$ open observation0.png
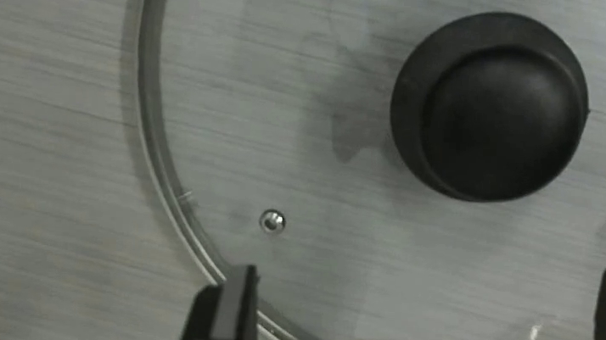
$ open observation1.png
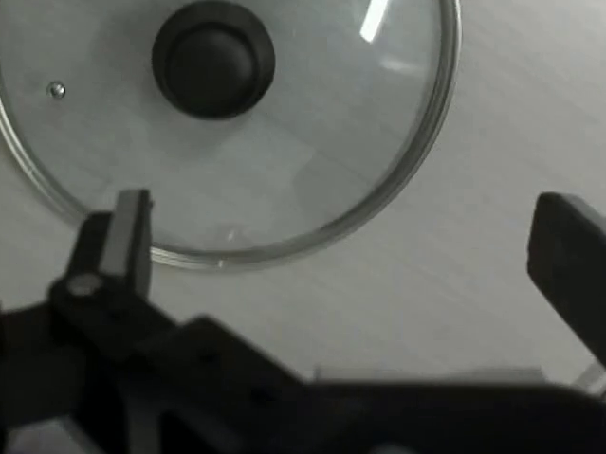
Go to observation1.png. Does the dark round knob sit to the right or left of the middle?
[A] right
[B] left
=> B
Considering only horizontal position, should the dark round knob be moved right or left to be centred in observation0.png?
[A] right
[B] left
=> B
